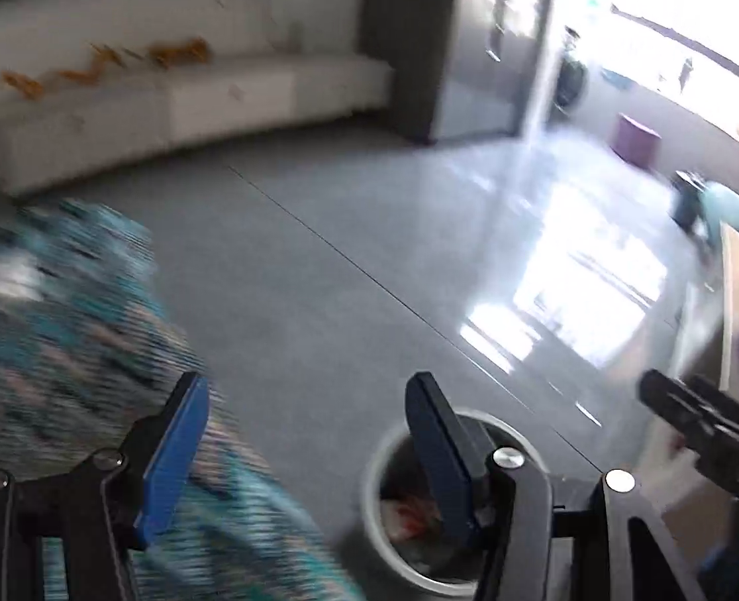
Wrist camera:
How far does the camera sit from point (275, 280)?
Options: 0.66 m | 1.62 m | 1.03 m
1.03 m
Range to point (289, 472)?
Options: 0.99 m | 0.67 m | 0.45 m
0.67 m
is point (429, 19) further away than 0.87 m from cam
Options: Yes | No
Yes
Not the pixel distance, the real one: how far is point (429, 19) from point (34, 111)?
Options: 3.71 m | 1.69 m
1.69 m
Point (109, 495) vs point (34, 111), which is nearer the lens?
Options: point (34, 111) | point (109, 495)
point (109, 495)
